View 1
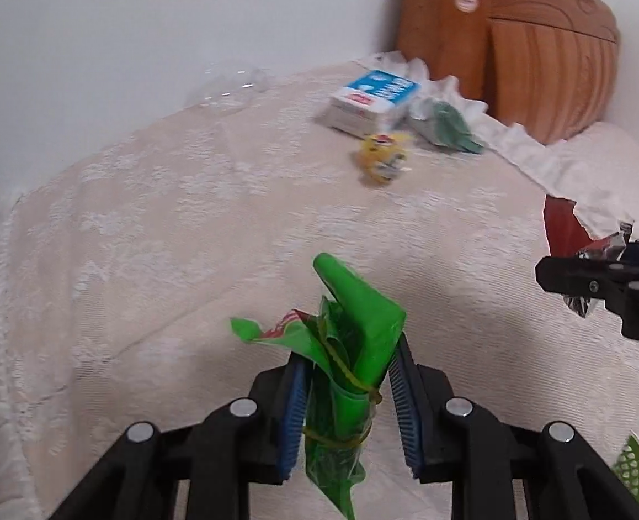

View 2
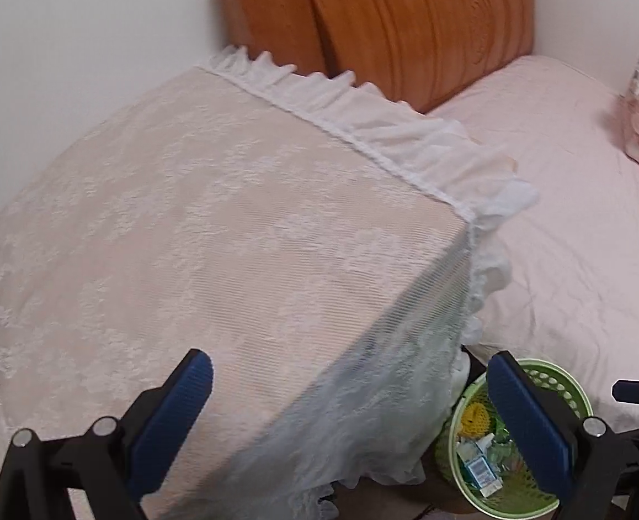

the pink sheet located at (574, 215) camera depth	0.638 m.
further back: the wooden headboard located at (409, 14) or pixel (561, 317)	The wooden headboard located at (409, 14).
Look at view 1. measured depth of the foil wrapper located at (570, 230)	0.142 m.
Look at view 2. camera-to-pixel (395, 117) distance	0.343 m.
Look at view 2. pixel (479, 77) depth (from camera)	0.989 m.
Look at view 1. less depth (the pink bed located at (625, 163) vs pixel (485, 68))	Pixel (485, 68).
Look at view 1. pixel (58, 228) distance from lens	0.282 m.
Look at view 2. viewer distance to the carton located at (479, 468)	0.475 m.
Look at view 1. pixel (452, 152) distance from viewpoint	0.350 m.
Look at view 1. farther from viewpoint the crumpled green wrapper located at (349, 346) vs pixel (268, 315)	Pixel (268, 315).
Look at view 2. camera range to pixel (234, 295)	0.257 m.
